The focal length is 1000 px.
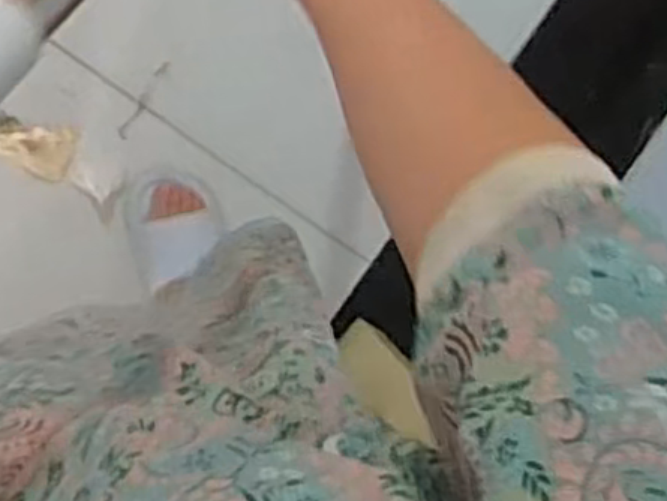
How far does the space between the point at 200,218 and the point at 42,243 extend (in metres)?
0.20

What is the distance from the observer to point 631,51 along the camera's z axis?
1.41 m

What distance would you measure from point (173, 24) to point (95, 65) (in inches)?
4.47

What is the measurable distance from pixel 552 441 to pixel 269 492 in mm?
90

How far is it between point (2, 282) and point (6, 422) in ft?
2.69

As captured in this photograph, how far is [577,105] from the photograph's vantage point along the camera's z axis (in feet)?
4.89

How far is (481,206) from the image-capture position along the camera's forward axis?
386 millimetres

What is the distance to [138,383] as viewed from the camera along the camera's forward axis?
1.735 feet

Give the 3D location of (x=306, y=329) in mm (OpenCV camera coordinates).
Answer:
(-18, 48, 635)

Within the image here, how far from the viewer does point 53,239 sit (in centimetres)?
127.2

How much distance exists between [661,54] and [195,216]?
2.214 ft

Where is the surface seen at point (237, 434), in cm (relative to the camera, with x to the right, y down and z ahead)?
(-3.4, 6.3, 35.9)

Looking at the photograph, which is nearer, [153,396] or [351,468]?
[351,468]

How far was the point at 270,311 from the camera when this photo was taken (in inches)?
26.58

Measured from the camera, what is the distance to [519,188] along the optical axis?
37.8cm

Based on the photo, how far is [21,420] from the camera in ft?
1.56

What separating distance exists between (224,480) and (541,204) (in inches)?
5.88

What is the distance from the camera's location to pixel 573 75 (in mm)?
1484

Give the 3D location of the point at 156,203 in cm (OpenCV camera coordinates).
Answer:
(-23.2, -6.3, 130.2)
